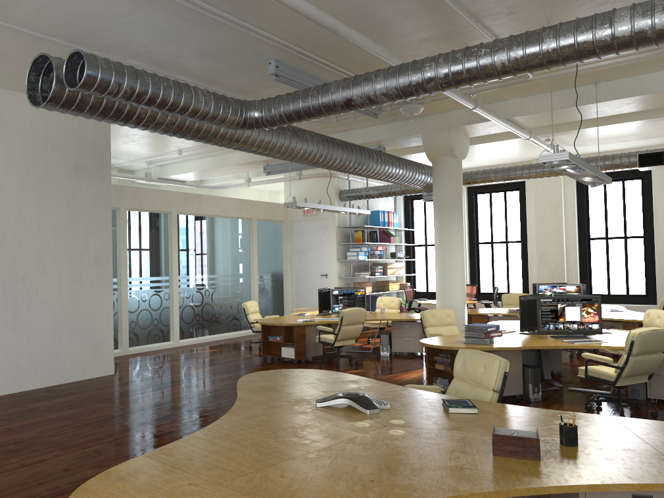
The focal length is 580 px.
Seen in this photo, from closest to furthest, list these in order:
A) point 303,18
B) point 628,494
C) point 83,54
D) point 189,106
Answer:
point 628,494 → point 83,54 → point 189,106 → point 303,18

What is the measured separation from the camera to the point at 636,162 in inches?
477

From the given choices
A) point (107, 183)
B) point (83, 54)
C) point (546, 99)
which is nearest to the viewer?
point (83, 54)

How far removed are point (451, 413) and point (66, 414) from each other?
478cm

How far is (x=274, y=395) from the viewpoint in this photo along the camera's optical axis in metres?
4.67

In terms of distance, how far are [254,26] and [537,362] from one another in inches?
259

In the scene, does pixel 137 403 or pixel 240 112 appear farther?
pixel 137 403

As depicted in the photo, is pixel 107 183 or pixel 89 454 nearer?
pixel 89 454

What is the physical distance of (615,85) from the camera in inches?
381

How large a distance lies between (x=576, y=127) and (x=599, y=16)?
26.0 ft

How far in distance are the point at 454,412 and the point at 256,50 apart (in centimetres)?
494

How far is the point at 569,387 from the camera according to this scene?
882 centimetres

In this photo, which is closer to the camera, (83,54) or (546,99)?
(83,54)

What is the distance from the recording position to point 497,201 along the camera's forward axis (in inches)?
941

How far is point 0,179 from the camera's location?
25.1 ft

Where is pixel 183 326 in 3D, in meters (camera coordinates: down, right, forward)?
(1.78, -3.36, 12.94)

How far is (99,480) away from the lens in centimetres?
270

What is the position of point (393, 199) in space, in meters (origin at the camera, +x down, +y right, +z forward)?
(-1.53, 1.84, 18.85)

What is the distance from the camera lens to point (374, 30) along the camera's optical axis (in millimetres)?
6892

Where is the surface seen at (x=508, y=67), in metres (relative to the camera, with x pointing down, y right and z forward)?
(-1.54, 1.46, 5.36)

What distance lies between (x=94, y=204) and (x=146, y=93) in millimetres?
4344

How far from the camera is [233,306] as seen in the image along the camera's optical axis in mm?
14513

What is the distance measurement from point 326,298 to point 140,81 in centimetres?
761
